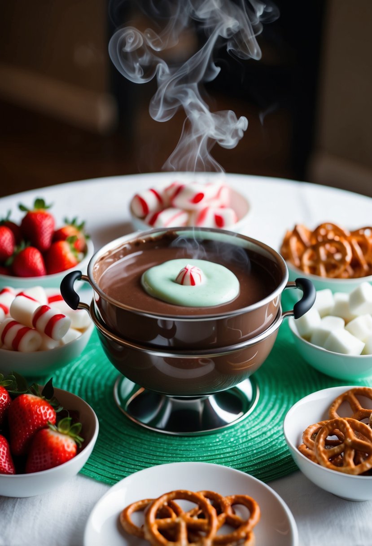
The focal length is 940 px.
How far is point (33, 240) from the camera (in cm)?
108.4
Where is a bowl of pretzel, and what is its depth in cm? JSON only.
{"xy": [334, 439], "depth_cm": 80.7}
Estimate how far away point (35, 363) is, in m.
0.884
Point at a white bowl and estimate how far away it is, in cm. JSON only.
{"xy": [235, 204], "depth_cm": 119.4}
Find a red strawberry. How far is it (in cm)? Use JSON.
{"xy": [28, 420], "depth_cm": 76.1}
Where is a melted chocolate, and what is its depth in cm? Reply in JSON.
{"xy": [170, 247], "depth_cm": 92.9}
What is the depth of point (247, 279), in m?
0.866
